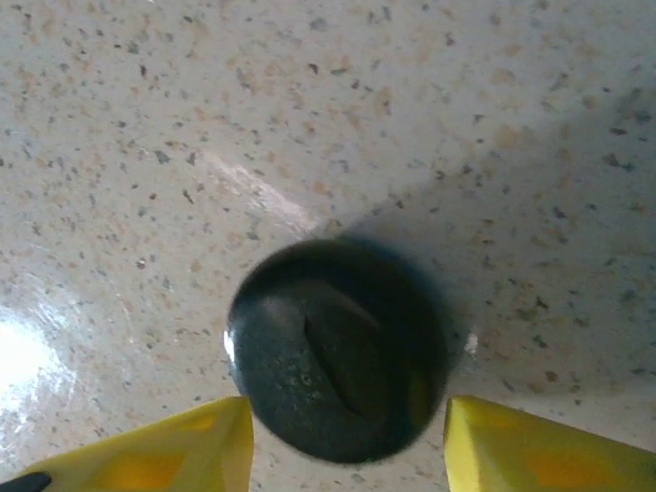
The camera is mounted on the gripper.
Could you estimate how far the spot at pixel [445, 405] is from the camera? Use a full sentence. The distance between the lens and the spot at pixel [445, 405] is 0.110 m.
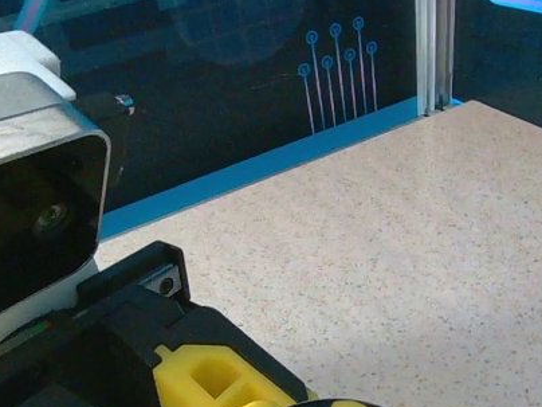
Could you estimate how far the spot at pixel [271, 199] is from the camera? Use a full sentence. The distance between the lens and the spot at pixel [271, 199] is 0.638 m.
